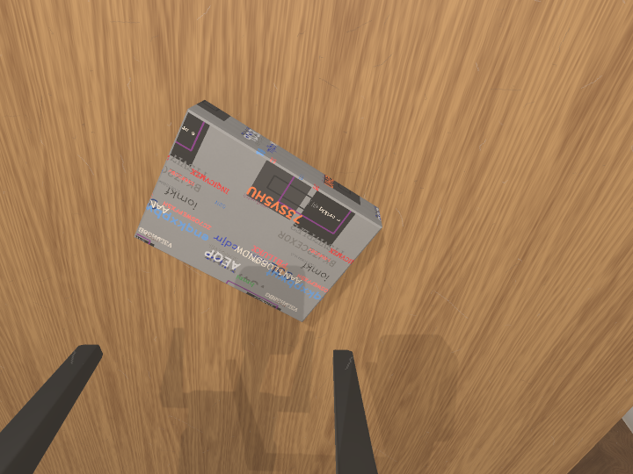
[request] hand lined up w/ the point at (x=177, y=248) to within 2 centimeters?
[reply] no
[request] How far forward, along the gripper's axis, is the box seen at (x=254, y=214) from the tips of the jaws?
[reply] Roughly 6.6 centimeters ahead of the tips.
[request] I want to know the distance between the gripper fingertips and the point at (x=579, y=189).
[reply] approx 17.4 centimeters
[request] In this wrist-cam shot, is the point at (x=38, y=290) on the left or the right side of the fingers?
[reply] Confirmed: left.
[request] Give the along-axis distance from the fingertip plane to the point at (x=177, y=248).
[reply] Around 6.8 centimeters forward.
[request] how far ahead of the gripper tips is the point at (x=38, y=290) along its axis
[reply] Looks like 9.4 centimeters.
